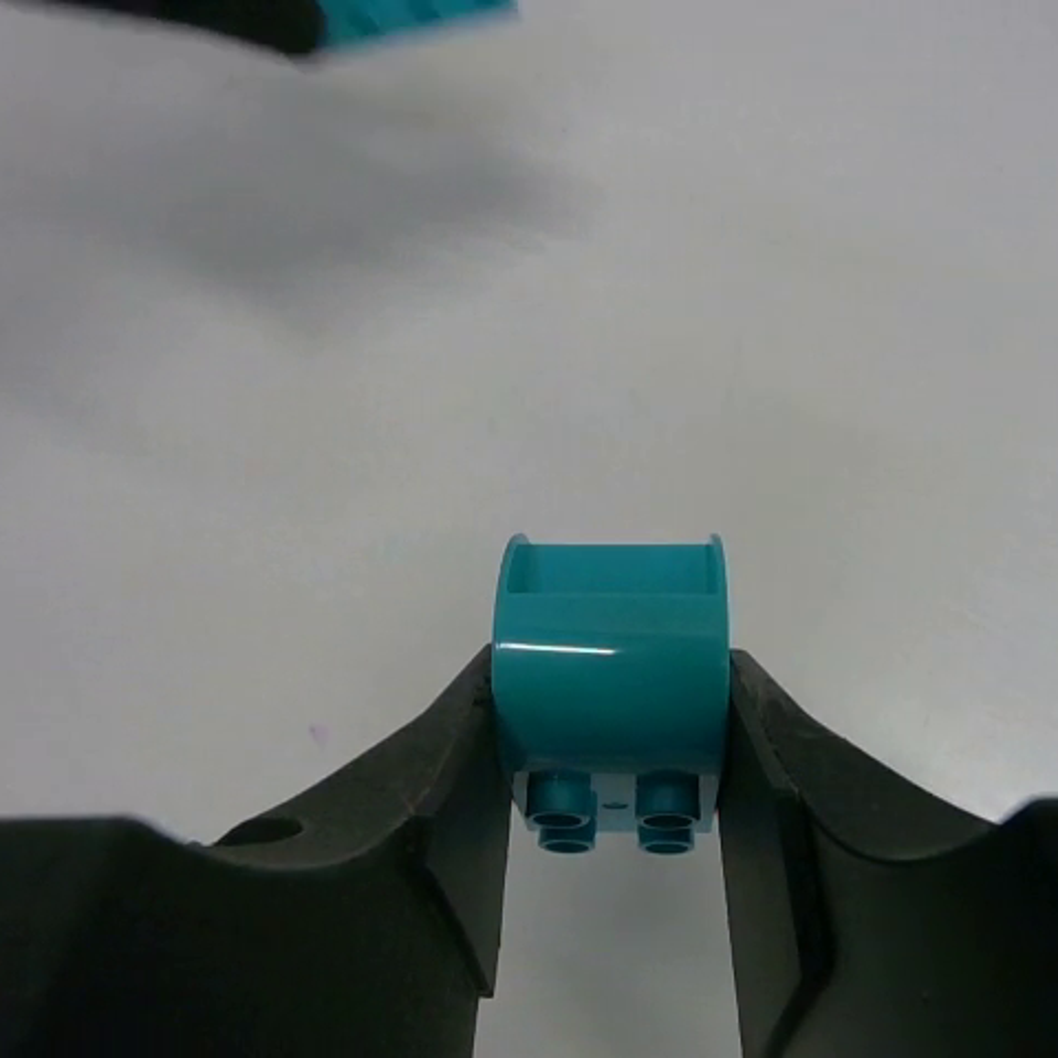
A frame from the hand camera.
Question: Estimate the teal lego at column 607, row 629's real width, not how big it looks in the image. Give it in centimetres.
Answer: 3.2 cm

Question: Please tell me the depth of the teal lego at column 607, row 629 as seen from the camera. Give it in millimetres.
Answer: 118 mm

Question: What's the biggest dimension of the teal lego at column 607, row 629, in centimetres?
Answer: 4.5 cm

